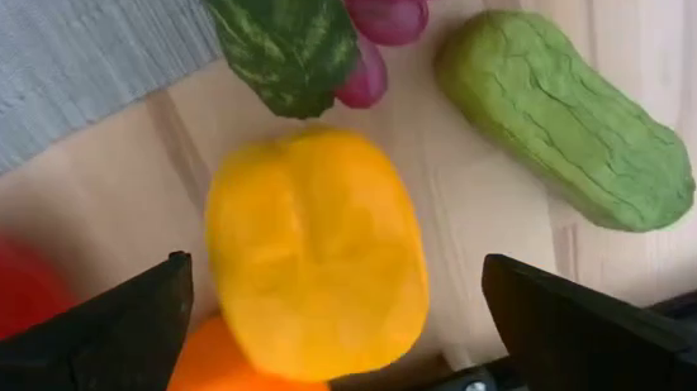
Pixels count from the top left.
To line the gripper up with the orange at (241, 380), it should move 34 mm to the left and 58 mm down.
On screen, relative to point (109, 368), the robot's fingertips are higher.
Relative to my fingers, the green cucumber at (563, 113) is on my right.
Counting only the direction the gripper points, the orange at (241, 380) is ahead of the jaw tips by 21 mm.
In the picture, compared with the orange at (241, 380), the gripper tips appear higher.
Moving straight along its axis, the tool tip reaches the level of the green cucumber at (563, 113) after 42 mm.
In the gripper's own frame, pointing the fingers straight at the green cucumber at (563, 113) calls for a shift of 75 mm to the right and 35 mm up.
